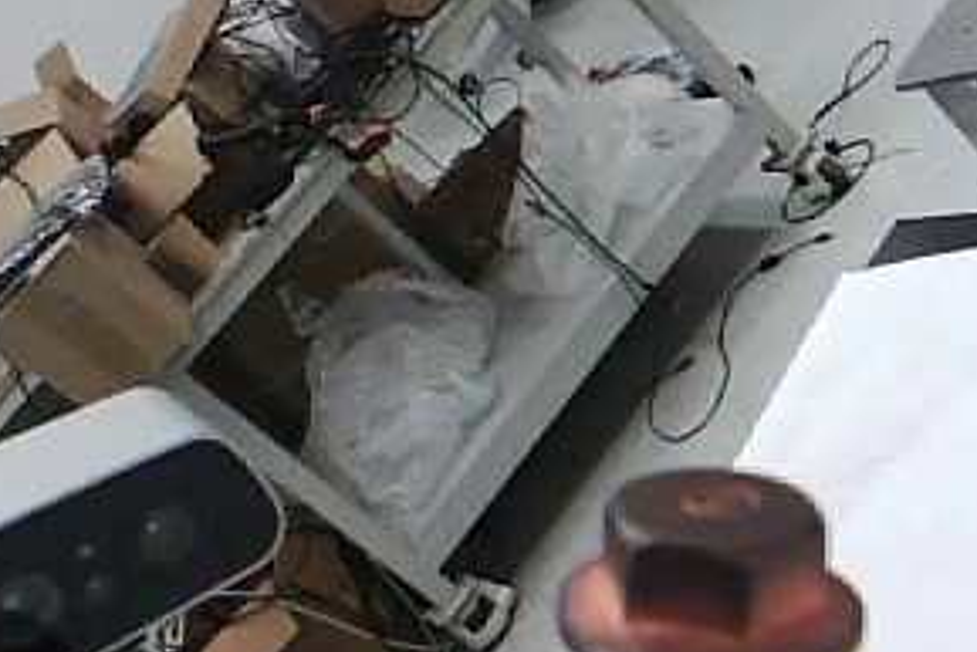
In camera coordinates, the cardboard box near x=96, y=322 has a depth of 197.1 cm.
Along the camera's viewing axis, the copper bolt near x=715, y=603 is 10.0 cm out.
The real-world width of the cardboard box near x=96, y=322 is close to 18.6 cm.
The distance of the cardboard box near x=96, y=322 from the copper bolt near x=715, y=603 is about 200.2 cm.
